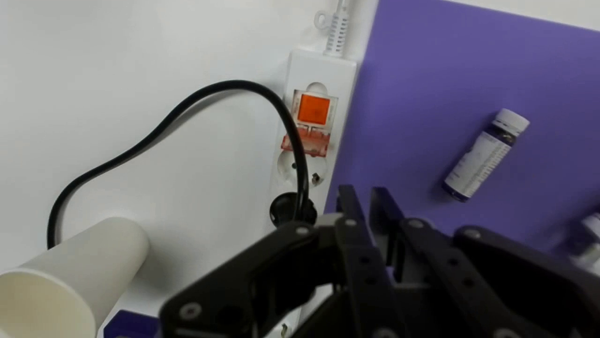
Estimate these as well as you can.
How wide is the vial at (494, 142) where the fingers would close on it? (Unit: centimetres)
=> 2.3 cm wide.
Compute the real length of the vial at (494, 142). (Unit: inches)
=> I'd say 3.1 in.
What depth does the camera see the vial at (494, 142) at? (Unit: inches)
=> Roughly 10.3 in.
